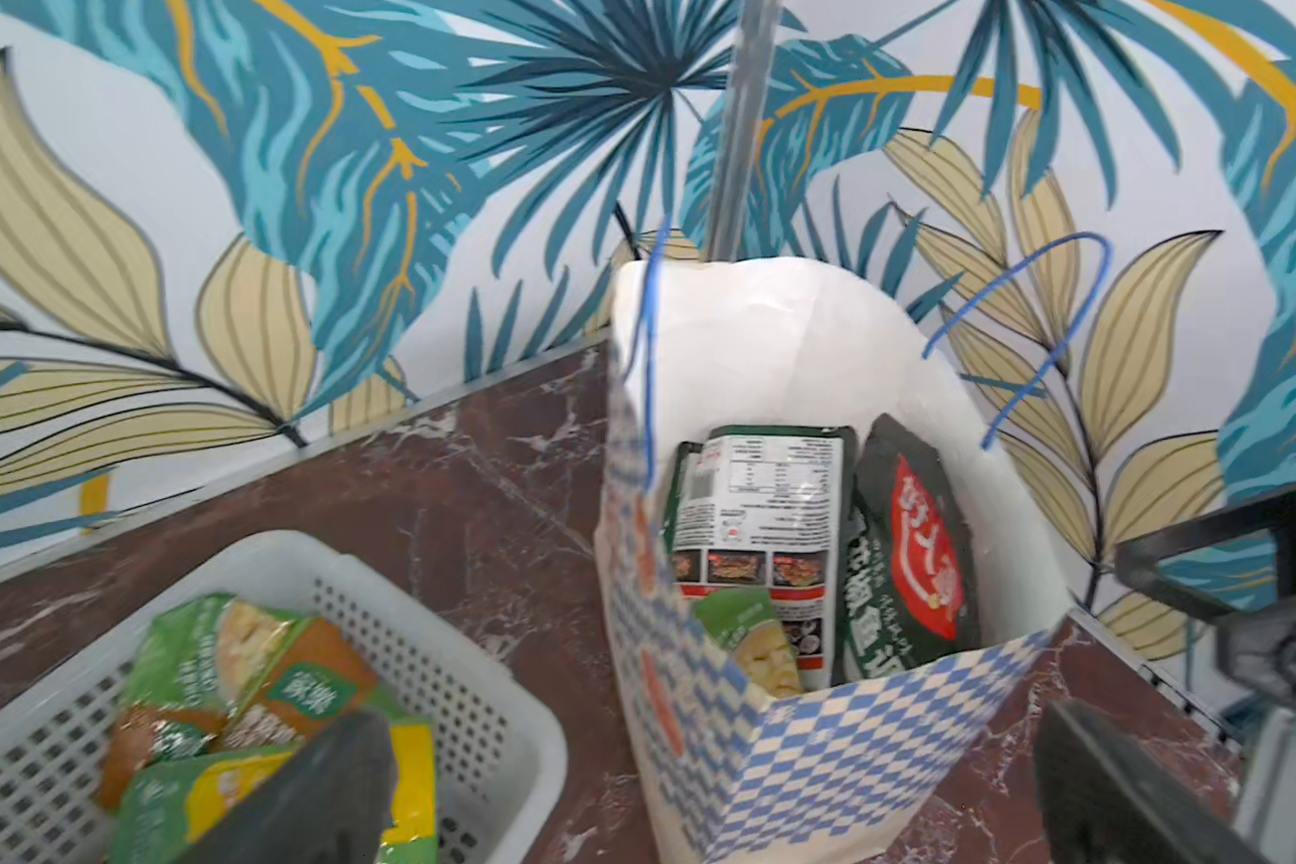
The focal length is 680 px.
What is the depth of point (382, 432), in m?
0.667
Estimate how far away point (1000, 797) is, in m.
0.511
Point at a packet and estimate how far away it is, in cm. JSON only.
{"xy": [212, 644], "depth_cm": 40.5}
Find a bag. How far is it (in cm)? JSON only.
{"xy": [782, 787], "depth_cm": 31.0}
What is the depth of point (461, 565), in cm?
57.5
